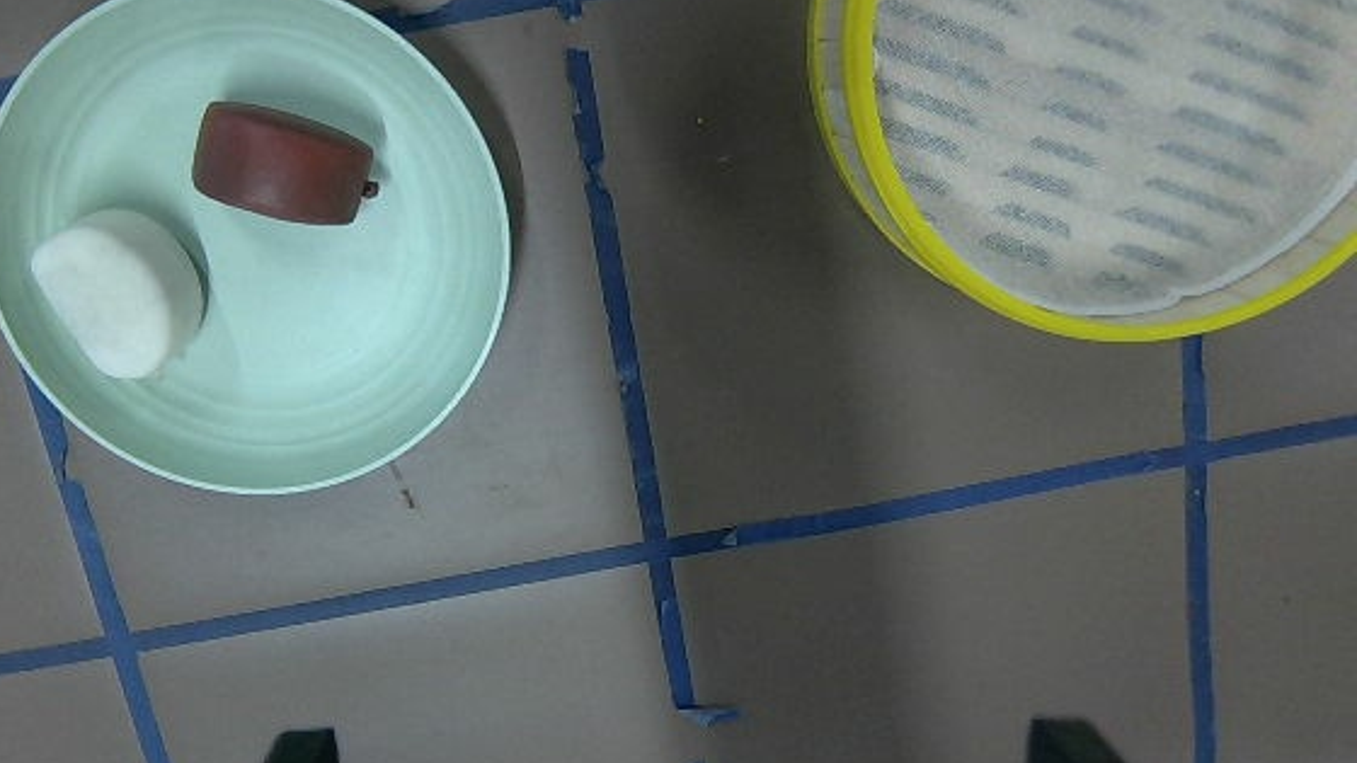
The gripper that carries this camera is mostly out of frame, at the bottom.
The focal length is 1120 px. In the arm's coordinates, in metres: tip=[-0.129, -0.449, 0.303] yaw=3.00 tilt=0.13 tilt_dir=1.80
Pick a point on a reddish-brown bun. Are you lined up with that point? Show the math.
Reddish-brown bun: at (289, 161)
Where the gripper would land: (587, 319)
Error right in the picture: about -0.107 m
Error up in the picture: about 0.071 m
Picture right, in the arm's axes = (cos(yaw), sin(yaw)) = (cos(3.00), sin(3.00)) = (-0.990, 0.141)
Picture up, in the arm's axes = (-sin(yaw), cos(yaw)) = (-0.141, -0.990)
Move = error right * picture right + error up * picture up = -0.107 * (-0.990, 0.141) + 0.071 * (-0.141, -0.990) = (0.096, -0.085) m
Goal = tip + move = (-0.129, -0.449) + (0.096, -0.085) = (-0.033, -0.534) m
Length of the move = sqrt(0.096^2 + (-0.085)^2) = 0.128 m
Lined up (within 0.02 m)? 0.128 >= 0.02, so no
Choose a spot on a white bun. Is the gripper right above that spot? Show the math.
White bun: at (122, 294)
Where the gripper would land: (587, 319)
Error right in the picture: about -0.173 m
Error up in the picture: about 0.023 m
Picture right, in the arm's axes = (cos(yaw), sin(yaw)) = (cos(3.00), sin(3.00)) = (-0.990, 0.141)
Picture up, in the arm's axes = (-sin(yaw), cos(yaw)) = (-0.141, -0.990)
Move = error right * picture right + error up * picture up = -0.173 * (-0.990, 0.141) + 0.023 * (-0.141, -0.990) = (0.168, -0.047) m
Goal = tip + move = (-0.129, -0.449) + (0.168, -0.047) = (0.039, -0.496) m
Length of the move = sqrt(0.168^2 + (-0.047)^2) = 0.174 m
Lined up (within 0.02 m)? 0.174 >= 0.02, so no
